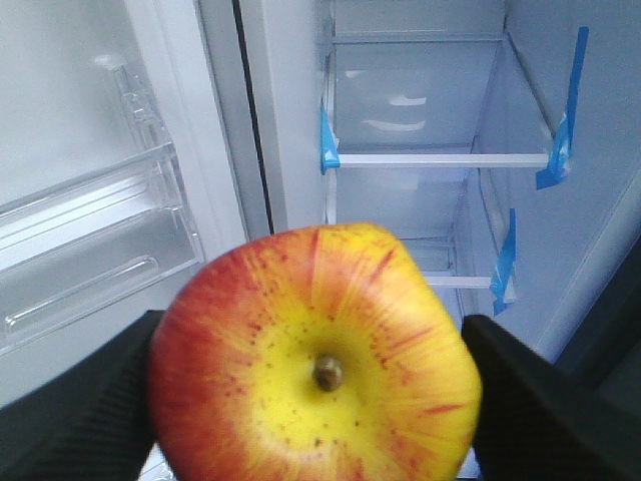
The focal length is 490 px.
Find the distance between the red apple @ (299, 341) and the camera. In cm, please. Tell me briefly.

From the lens, the red apple @ (299, 341) is about 9.4 centimetres away.

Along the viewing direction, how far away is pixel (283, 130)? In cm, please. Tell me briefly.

Seen from the camera, pixel (283, 130) lies at a depth of 38.7 centimetres.

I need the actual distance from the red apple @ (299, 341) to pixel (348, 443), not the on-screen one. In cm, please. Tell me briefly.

The distance of the red apple @ (299, 341) from pixel (348, 443) is about 2.0 centimetres.

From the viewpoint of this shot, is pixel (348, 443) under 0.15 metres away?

yes

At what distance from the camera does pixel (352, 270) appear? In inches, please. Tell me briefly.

Pixel (352, 270) is at a depth of 3.8 inches.

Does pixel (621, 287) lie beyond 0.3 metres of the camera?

yes

